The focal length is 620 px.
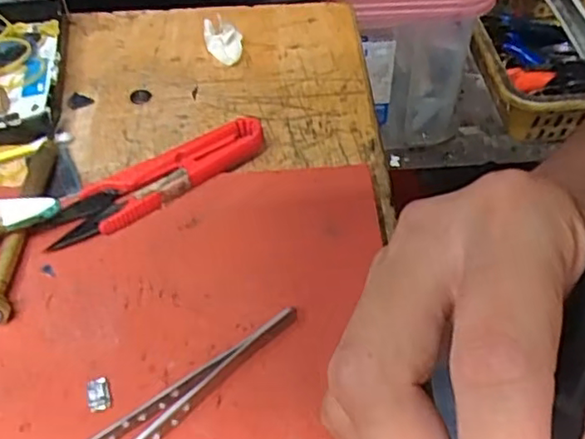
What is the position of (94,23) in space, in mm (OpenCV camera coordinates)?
(-114, -112, 358)

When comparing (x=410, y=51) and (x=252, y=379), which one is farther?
(x=410, y=51)

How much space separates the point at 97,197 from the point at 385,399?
0.164 metres

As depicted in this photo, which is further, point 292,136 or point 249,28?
point 249,28

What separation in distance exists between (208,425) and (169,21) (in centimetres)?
24.3

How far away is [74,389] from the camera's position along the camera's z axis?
8.28 inches

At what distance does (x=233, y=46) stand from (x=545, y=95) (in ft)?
0.902

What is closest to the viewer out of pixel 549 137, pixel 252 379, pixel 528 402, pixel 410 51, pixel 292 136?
pixel 528 402

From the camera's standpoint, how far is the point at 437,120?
0.511 meters

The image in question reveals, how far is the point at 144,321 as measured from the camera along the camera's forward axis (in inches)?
8.94

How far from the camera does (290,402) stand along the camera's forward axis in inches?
8.13

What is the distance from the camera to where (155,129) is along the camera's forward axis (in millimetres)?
300

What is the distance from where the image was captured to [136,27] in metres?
0.355

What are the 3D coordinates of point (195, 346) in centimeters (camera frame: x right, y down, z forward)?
(-3.4, 4.4, 22.1)

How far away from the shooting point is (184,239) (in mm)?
252

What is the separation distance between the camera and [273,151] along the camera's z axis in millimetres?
289

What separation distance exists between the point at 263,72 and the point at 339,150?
0.233 ft

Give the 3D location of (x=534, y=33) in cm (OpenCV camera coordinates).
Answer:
(21.8, -16.8, 55.2)

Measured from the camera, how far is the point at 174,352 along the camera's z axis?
21.9cm

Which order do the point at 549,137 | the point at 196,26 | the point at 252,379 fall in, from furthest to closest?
the point at 549,137 → the point at 196,26 → the point at 252,379

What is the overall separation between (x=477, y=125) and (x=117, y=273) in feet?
1.339

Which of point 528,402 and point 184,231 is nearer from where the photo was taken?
point 528,402

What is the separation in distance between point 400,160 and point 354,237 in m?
0.302
